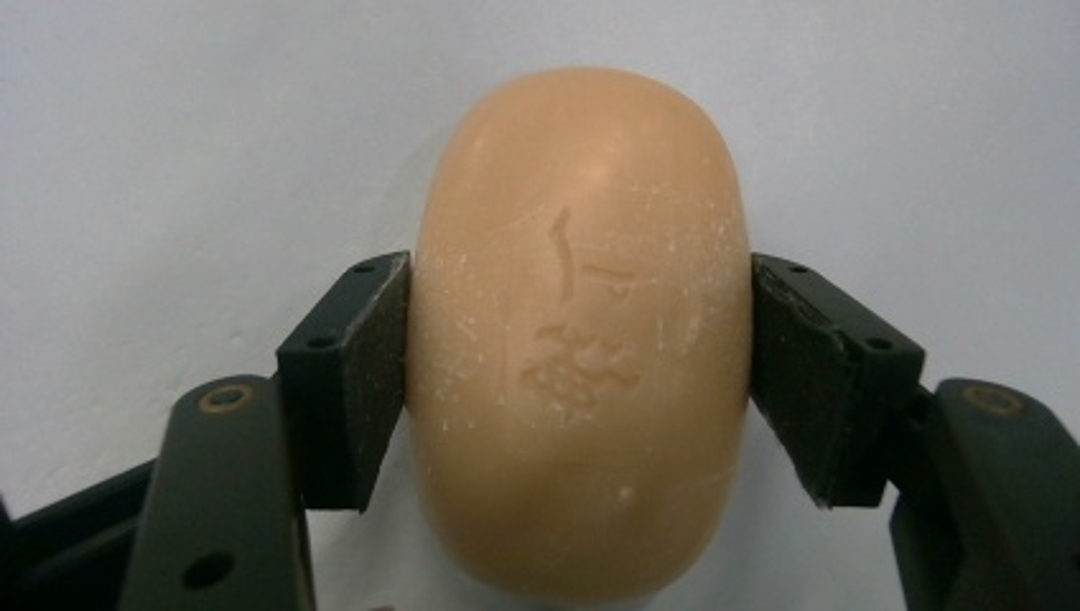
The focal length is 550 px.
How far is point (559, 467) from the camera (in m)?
0.07
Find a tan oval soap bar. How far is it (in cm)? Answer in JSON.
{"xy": [579, 311], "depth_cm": 7.6}
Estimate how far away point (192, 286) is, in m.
0.11
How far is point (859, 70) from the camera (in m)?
0.12
